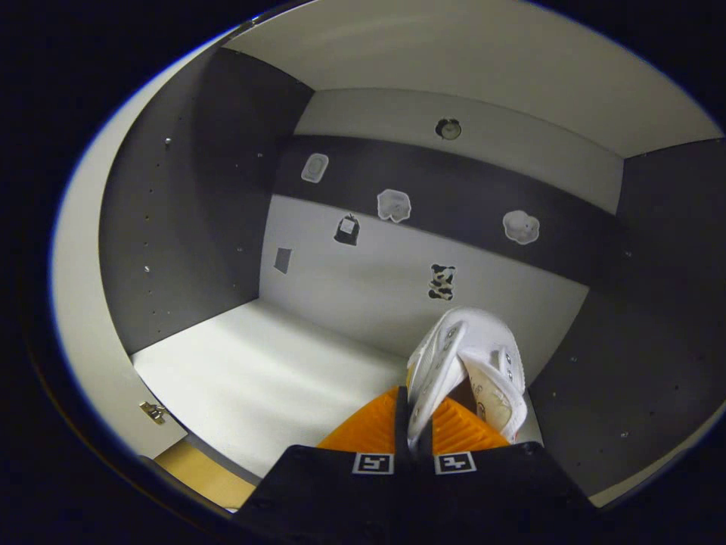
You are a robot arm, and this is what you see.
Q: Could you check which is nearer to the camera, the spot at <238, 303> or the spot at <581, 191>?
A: the spot at <581, 191>
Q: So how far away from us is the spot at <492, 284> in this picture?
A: 27.0 centimeters
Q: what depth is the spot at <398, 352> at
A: 34.0 centimeters
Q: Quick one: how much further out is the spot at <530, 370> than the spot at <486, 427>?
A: 18.7 centimeters
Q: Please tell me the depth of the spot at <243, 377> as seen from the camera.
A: 23.2 centimeters
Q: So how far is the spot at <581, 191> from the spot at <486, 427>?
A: 32.2 centimeters
